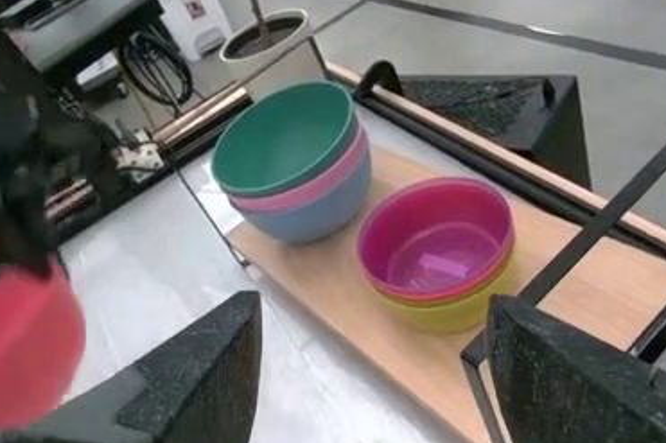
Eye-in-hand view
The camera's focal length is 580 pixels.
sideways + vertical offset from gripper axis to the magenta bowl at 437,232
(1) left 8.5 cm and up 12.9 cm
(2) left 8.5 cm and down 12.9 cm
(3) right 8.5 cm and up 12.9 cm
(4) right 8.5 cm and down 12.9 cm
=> (4) right 8.5 cm and down 12.9 cm
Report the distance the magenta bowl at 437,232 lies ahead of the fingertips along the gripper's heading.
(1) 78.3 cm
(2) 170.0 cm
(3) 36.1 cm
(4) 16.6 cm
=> (3) 36.1 cm
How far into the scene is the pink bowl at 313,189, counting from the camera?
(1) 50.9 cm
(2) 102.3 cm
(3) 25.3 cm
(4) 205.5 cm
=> (1) 50.9 cm
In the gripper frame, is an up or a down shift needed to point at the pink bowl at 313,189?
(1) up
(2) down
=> (2) down
